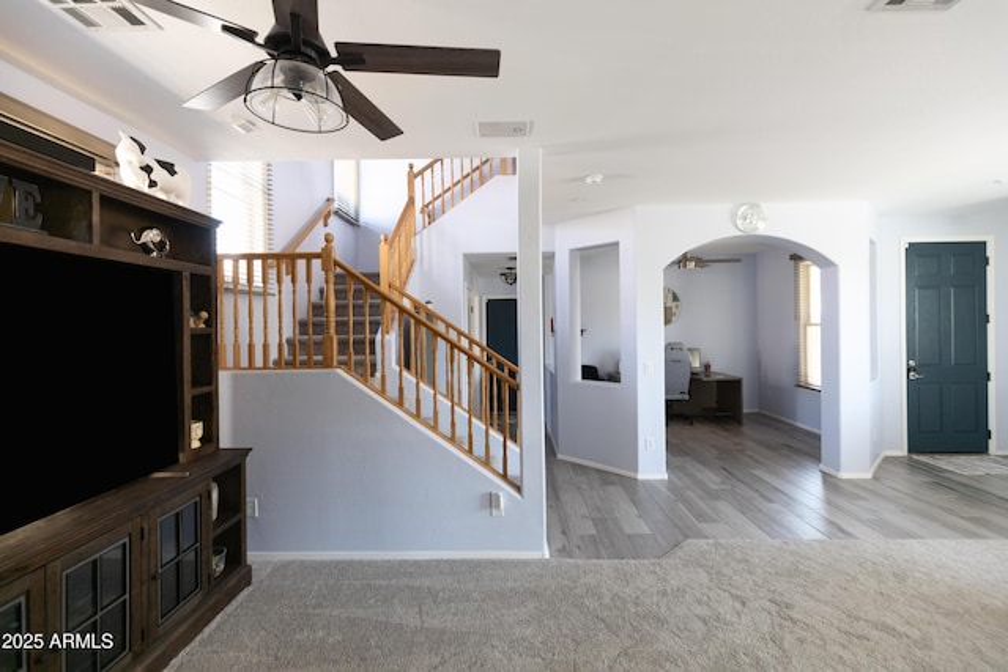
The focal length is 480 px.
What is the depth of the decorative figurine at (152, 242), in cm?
229.7
